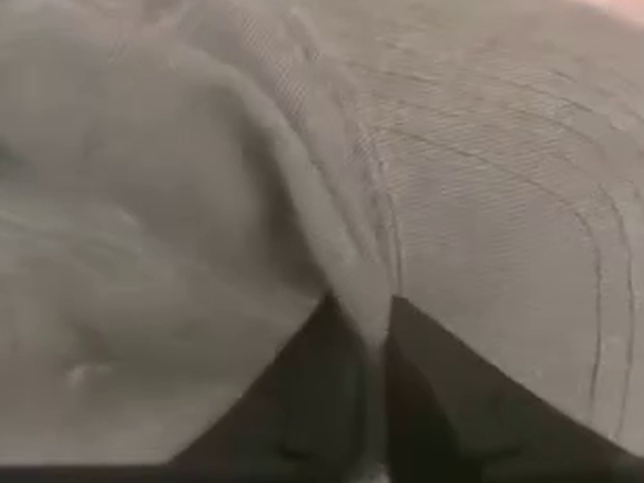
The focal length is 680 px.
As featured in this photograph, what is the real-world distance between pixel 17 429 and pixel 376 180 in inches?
3.90

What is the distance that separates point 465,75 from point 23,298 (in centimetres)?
10.4

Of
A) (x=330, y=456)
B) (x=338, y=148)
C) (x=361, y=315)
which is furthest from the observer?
(x=338, y=148)

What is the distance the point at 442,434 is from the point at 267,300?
0.068 m

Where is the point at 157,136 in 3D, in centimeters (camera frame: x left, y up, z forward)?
(3.2, 2.0, 12.9)

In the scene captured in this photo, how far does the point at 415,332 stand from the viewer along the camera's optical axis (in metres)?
0.090

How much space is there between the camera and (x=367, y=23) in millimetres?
133

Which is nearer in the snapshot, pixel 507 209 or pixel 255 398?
pixel 255 398

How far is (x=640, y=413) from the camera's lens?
0.141m

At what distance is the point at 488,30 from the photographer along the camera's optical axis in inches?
5.22

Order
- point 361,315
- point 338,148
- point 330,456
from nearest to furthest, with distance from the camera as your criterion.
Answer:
1. point 330,456
2. point 361,315
3. point 338,148

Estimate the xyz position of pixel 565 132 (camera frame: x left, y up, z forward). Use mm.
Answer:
(-48, 22, 133)

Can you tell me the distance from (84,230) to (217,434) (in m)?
0.085

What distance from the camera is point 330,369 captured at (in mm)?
79

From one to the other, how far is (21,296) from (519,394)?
11.3 cm

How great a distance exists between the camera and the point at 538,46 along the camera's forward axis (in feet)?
0.435

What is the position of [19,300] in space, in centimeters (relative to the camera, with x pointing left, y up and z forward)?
(6.6, -1.3, 14.6)

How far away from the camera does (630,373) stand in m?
0.140

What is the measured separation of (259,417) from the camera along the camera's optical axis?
0.218 ft

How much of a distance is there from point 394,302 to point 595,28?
73mm

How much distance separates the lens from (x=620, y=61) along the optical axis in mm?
133

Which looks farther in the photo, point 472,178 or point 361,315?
point 472,178
